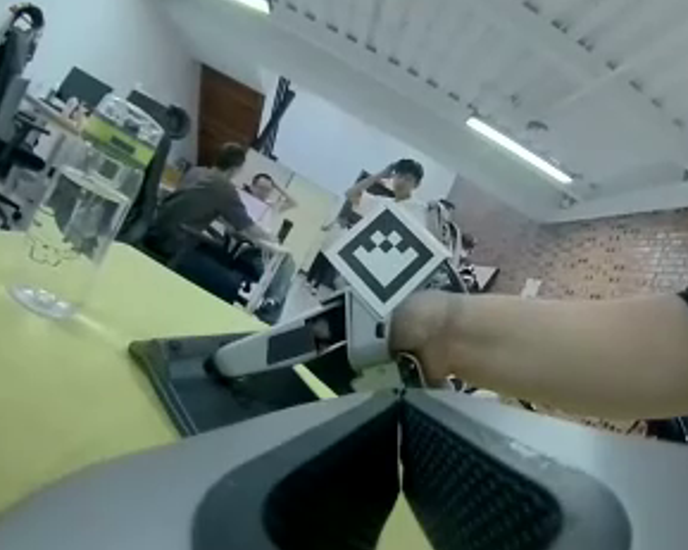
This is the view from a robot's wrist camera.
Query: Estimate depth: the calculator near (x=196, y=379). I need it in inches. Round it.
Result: The calculator near (x=196, y=379) sits about 11 in away.
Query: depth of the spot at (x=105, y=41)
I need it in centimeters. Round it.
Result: I'd say 306 cm.
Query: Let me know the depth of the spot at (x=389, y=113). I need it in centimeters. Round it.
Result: It's roughly 382 cm from the lens.
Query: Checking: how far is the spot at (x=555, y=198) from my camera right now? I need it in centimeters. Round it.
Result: Around 399 cm.
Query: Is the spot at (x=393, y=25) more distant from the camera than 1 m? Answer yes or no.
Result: Yes.
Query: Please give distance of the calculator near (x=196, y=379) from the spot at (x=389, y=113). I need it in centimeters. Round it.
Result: It comes to 408 cm.
